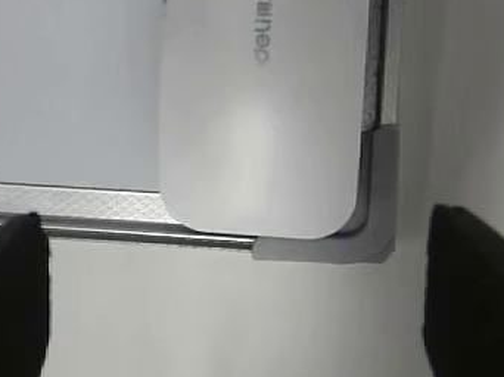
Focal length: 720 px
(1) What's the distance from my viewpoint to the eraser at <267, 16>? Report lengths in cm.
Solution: approx. 22 centimeters
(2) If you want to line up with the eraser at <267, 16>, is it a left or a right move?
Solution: right
